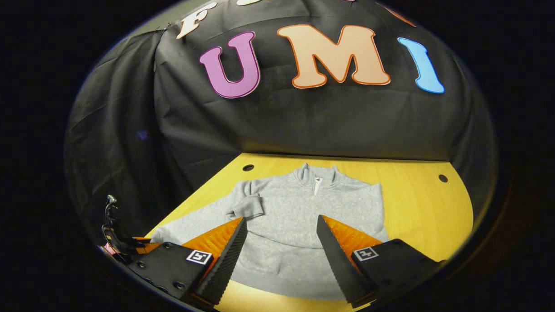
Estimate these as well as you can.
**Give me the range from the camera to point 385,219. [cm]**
~26.2 centimetres

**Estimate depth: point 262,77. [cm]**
~48.1 centimetres

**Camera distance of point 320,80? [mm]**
~428 millimetres

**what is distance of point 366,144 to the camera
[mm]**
~494 millimetres

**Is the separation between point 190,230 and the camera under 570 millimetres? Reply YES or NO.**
YES

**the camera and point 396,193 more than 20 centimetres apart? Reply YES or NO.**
YES

